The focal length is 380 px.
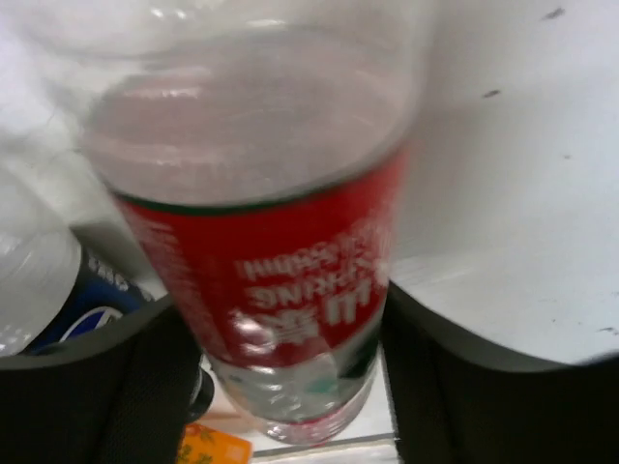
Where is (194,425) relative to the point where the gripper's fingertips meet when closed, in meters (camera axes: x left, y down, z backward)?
(0.082, 0.128, -0.140)

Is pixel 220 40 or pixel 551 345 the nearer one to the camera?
pixel 220 40

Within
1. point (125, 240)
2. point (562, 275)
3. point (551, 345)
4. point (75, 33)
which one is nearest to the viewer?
point (75, 33)

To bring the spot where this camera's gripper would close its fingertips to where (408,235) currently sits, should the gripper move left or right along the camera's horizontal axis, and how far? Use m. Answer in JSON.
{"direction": "right", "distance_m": 0.045}

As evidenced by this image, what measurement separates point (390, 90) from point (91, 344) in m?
0.10

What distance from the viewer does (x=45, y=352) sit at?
0.07 m

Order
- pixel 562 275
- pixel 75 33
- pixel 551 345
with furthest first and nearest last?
pixel 551 345 > pixel 562 275 > pixel 75 33

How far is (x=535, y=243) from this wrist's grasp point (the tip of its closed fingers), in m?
0.10

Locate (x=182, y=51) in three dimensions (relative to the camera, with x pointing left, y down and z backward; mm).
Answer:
(33, -48, -96)

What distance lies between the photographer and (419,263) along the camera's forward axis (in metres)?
0.16

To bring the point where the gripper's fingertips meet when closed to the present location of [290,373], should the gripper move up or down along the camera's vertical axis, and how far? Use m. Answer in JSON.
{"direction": "down", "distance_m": 0.018}

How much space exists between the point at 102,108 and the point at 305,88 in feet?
0.19

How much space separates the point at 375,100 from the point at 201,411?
17.5cm

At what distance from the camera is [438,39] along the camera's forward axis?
95 millimetres

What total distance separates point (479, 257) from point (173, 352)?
126mm

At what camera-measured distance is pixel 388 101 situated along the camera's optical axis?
0.351 feet

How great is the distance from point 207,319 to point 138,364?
0.02 m

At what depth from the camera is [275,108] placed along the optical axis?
0.10m

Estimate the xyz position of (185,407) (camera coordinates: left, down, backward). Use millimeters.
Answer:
(38, 51, -114)

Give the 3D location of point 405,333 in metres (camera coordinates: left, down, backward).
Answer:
(-0.025, 0.025, -0.098)

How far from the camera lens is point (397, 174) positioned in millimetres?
126

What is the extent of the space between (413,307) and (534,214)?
7.3cm

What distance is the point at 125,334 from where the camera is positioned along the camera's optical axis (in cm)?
8.5

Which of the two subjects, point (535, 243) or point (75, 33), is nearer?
point (75, 33)

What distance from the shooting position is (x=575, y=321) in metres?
0.20

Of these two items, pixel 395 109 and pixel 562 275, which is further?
pixel 562 275

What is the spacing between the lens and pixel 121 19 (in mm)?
91
